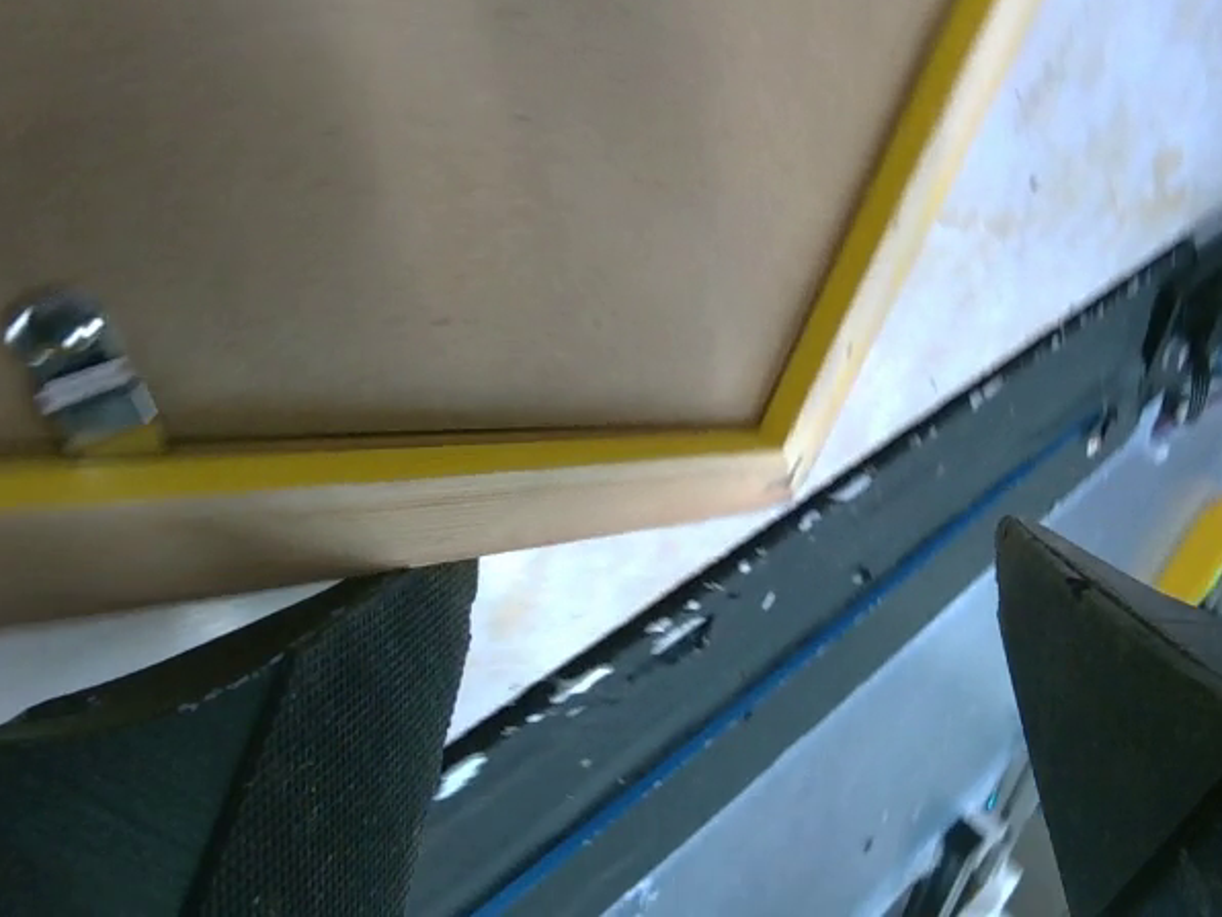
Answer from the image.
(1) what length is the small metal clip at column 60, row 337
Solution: Approximately 1.9 centimeters.
